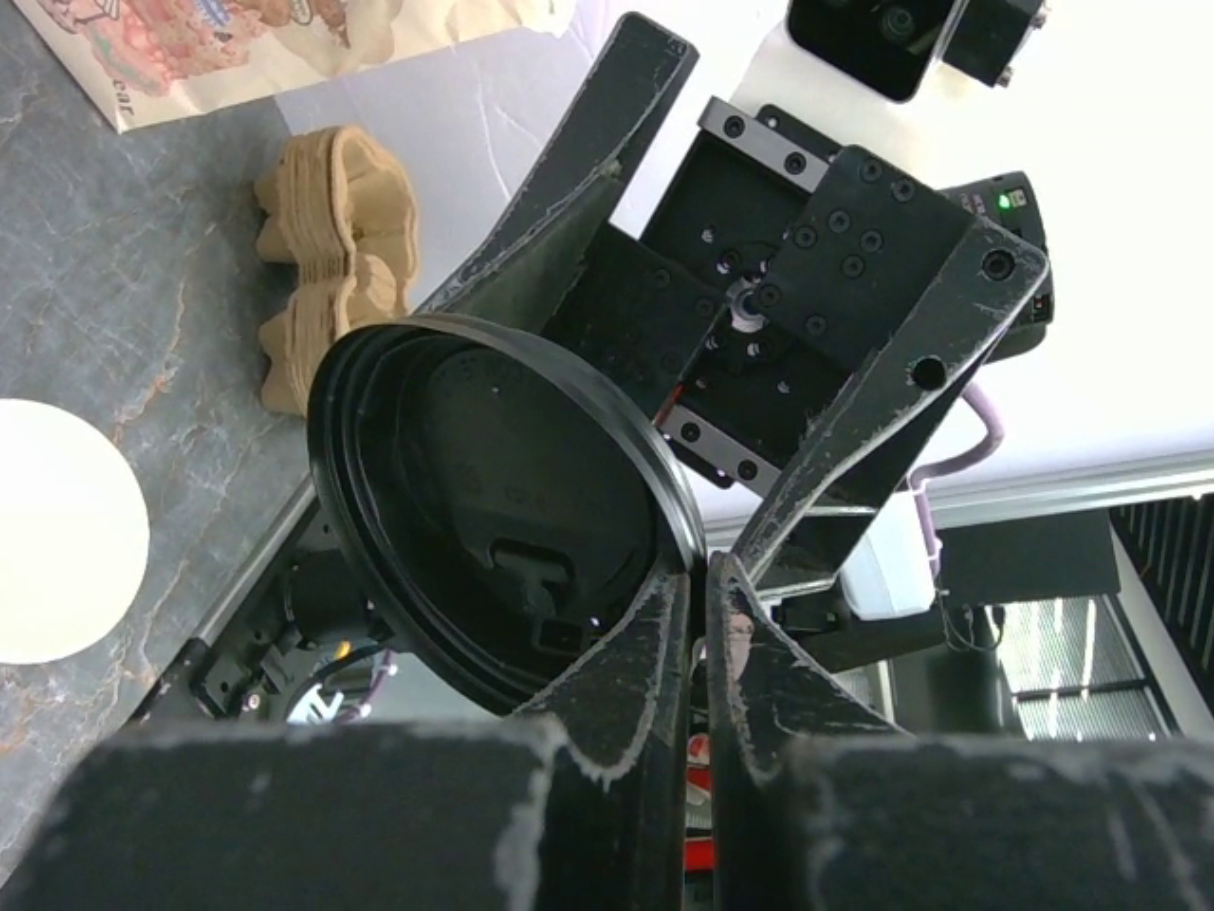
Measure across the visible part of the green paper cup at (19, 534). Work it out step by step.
Actual size ≈ 8.7 cm
Edge pixels: (19, 401), (19, 663)
Size in pixels = 663 - 401 = 262 px
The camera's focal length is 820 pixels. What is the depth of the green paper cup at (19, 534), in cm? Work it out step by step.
Distance from the camera = focal length * actual size / size in pixels = 820 * 8.7 / 262 = 27.2 cm
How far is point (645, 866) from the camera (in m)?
0.055
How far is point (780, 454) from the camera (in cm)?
24.6
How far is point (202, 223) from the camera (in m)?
0.521
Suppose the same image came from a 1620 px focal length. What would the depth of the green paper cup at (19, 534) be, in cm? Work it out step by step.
Distance from the camera = focal length * actual size / size in pixels = 1620 * 8.7 / 262 = 53.8 cm
